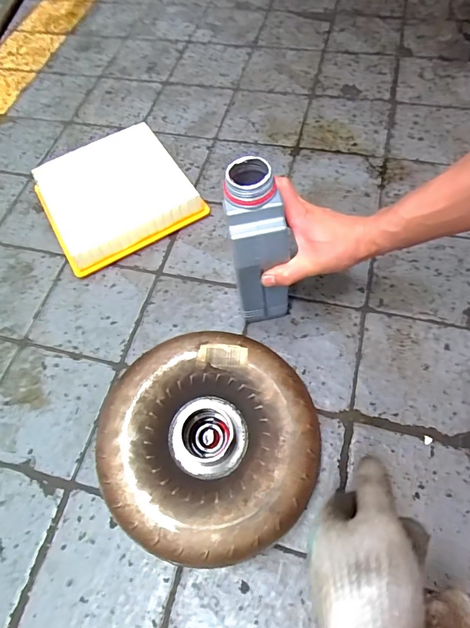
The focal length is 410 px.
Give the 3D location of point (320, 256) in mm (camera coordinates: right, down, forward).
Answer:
(97, -65, 465)

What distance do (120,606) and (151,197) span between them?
528 mm

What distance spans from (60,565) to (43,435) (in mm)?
148

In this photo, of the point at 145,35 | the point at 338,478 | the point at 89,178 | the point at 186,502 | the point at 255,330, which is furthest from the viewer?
the point at 145,35

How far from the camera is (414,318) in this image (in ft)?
1.824

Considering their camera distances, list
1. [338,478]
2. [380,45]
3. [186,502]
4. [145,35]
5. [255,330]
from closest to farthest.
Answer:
[186,502] < [338,478] < [255,330] < [380,45] < [145,35]

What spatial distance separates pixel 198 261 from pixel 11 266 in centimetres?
29.9

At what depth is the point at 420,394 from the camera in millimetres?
506

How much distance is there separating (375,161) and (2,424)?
0.697m

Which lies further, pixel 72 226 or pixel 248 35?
pixel 248 35

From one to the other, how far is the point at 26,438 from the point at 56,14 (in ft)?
3.416

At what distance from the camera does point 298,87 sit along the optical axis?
0.818 m

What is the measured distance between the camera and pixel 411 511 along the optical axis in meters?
0.450

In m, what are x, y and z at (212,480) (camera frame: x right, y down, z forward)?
(-0.023, 0.168, 0.418)

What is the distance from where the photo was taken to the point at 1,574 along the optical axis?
0.451 meters

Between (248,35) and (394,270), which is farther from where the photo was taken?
(248,35)

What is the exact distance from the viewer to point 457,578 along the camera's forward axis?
1.370 feet

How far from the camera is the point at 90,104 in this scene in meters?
0.846

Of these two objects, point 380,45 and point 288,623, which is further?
point 380,45

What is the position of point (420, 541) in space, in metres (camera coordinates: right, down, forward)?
(0.137, 0.168, 0.305)

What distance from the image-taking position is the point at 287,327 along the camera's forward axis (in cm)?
56.8

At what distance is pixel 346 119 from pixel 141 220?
43.1 cm

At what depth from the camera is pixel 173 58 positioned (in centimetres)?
90.6
